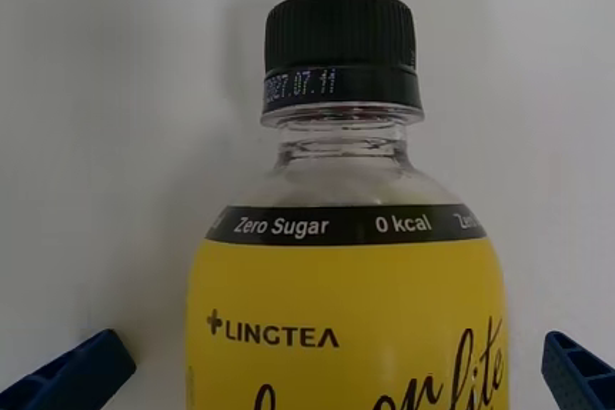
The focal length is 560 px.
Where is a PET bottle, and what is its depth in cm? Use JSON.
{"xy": [351, 406], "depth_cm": 8.3}
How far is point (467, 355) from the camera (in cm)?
8.9
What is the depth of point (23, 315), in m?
0.130
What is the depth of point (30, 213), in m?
0.130
